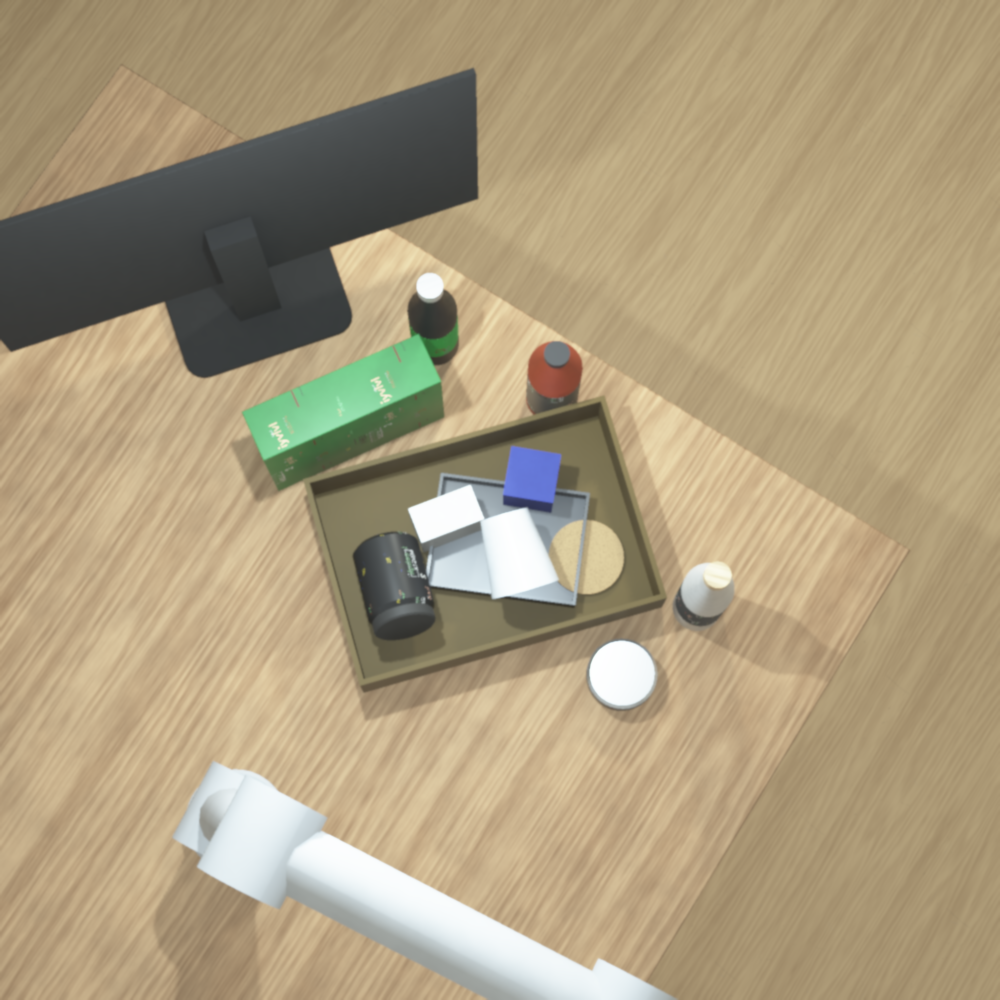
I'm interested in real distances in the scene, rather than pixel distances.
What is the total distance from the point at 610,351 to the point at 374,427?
1.126m

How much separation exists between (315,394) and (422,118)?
1.179 ft

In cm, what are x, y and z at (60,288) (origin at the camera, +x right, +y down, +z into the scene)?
(-50.2, -24.1, 226.0)

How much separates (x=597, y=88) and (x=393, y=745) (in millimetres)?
1567

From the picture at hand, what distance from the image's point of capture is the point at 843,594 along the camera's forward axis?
2.440 m

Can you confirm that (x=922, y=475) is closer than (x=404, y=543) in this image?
No

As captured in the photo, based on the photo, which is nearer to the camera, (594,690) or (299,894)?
(299,894)

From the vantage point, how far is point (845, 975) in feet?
10.569

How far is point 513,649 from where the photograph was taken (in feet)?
7.936

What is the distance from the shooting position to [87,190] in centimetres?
254.4

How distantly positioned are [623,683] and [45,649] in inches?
27.80

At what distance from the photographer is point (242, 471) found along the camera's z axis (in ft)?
8.098

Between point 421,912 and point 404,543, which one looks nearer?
point 421,912

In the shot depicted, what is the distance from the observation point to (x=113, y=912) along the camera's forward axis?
7.731 feet

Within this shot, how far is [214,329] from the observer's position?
2.496 metres

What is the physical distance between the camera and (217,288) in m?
2.507

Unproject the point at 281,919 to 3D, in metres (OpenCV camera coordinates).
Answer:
(-0.260, 0.499, 2.356)
